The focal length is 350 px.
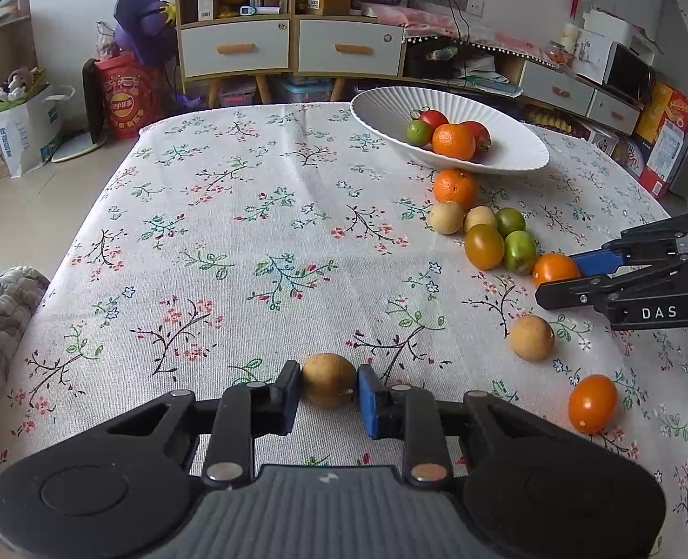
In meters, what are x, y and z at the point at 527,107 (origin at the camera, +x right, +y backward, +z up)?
(0.833, -1.268, 0.778)

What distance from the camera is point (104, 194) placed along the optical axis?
26.6 centimetres

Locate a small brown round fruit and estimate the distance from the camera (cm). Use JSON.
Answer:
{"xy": [329, 373], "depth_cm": 13.9}

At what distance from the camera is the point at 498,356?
18.2cm

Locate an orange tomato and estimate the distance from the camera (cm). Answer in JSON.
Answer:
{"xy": [592, 403], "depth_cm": 13.8}

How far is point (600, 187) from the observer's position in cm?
37.4

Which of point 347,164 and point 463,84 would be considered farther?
point 463,84

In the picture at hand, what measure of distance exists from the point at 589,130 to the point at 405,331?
73.37 inches

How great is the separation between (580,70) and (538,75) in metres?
0.42

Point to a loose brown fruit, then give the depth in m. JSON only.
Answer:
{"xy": [531, 338], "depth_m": 0.169}

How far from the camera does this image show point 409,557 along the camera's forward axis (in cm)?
3.8

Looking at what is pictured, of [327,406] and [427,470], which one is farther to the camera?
[327,406]

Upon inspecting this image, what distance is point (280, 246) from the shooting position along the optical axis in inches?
8.95

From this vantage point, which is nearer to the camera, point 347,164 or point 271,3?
point 347,164

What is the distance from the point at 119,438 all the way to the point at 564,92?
5.824ft

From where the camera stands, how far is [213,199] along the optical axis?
259mm

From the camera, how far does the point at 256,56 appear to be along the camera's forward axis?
37.69 inches

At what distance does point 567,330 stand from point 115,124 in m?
1.46

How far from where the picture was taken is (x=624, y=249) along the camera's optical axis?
0.18 m

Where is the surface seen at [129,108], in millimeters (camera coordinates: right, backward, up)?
(-777, -982, 640)
